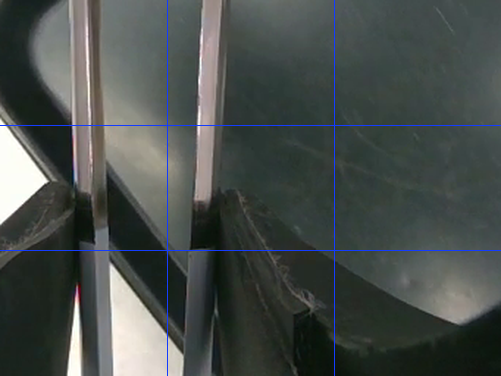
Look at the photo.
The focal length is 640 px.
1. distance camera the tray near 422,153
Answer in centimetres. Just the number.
27.6
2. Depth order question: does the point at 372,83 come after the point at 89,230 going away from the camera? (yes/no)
Yes
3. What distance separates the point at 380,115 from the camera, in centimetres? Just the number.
27.0
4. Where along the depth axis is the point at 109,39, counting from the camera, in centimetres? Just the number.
25.3
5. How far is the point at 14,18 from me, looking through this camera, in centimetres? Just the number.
23.8
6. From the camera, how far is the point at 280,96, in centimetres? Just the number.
26.5
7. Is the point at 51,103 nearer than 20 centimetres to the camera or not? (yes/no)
No
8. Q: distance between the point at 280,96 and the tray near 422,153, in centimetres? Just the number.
6.4
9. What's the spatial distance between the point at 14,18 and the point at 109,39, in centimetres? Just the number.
3.9
